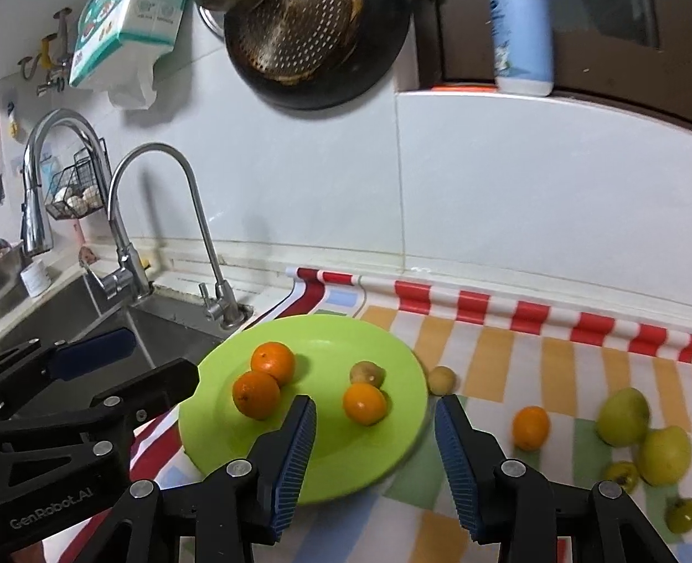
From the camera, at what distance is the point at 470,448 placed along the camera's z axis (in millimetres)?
79

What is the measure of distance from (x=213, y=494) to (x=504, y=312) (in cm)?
34.4

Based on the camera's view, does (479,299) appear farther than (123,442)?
Yes

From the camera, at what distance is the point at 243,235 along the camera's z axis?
0.513 metres

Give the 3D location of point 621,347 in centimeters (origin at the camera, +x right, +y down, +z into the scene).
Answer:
(30.5, 6.7, 28.2)

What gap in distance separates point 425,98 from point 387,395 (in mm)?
285

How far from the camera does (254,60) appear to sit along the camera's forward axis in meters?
0.312

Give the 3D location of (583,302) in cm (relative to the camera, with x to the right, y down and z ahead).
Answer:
(25.6, 1.7, 30.4)

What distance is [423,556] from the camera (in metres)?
0.160

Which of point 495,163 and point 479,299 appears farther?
point 479,299

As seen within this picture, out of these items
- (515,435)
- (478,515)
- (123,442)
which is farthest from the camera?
(515,435)

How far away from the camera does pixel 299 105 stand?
348mm

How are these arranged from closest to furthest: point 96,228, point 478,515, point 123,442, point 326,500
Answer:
point 478,515 < point 123,442 < point 326,500 < point 96,228

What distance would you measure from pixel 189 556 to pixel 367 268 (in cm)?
36.2

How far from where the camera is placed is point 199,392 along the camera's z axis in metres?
0.290

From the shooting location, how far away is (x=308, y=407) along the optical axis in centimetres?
10.7

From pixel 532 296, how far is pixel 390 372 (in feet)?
0.580

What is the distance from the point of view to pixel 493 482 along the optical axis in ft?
0.213

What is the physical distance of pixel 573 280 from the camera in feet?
1.017

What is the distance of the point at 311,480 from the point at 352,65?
1.175ft

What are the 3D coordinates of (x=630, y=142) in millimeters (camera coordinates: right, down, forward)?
(260, -140, 216)

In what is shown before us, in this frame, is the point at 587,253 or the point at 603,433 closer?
the point at 603,433

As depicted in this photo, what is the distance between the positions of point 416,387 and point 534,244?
0.638 feet
